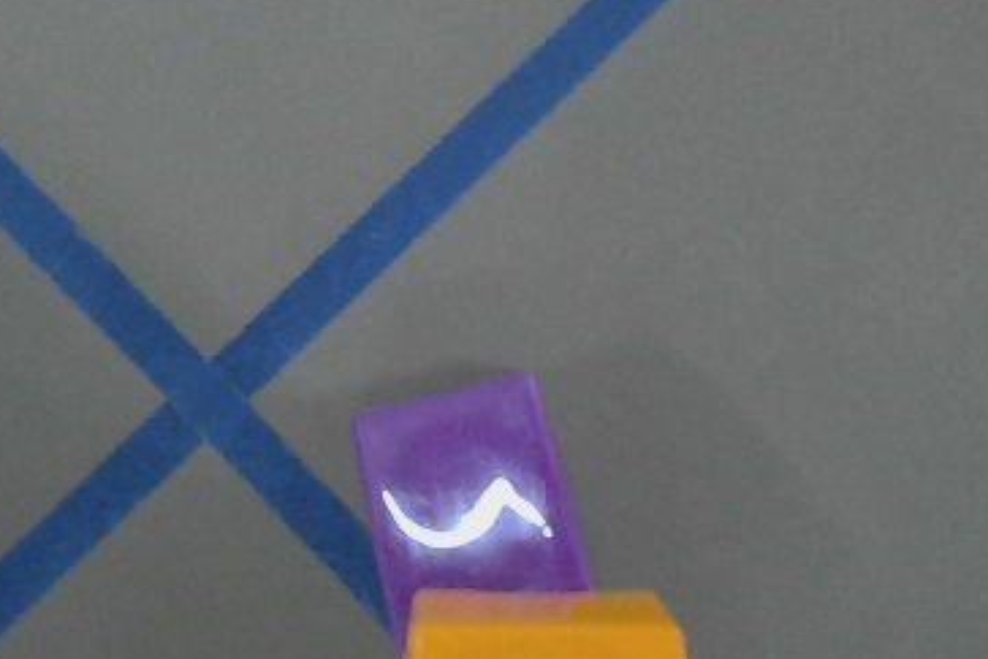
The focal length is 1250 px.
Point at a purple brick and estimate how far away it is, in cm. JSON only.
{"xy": [457, 465], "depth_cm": 19.9}
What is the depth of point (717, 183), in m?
0.223
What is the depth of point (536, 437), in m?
0.199
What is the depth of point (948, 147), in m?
0.222
